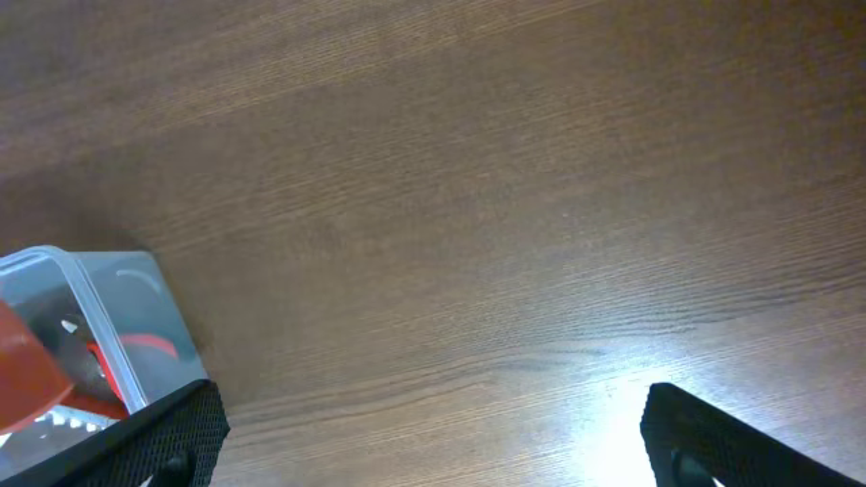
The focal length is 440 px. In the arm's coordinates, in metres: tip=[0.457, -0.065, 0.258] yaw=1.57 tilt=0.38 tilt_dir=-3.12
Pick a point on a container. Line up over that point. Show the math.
Container: at (100, 291)
Going straight down, the gripper lands at: (433, 268)
Gap right in the picture ≈ -0.214 m
Gap up in the picture ≈ -0.008 m
Picture right, in the arm's axes = (cos(yaw), sin(yaw)) = (cos(1.57), sin(1.57)) = (0.001, 1.000)
Picture up, in the arm's axes = (-sin(yaw), cos(yaw)) = (-1.000, 0.001)
Move = gap right × picture right + gap up × picture up = -0.214 × (0.001, 1.000) + (-0.008) × (-1.000, 0.001) = (0.008, -0.214) m
New position = tip + move = (0.457, -0.065) + (0.008, -0.214) = (0.465, -0.279) m
Length of the move = √(0.008² + (-0.214)²) = 0.214 m
Lined up before the move (within 0.02 m)? 0.214 ≥ 0.02, so no
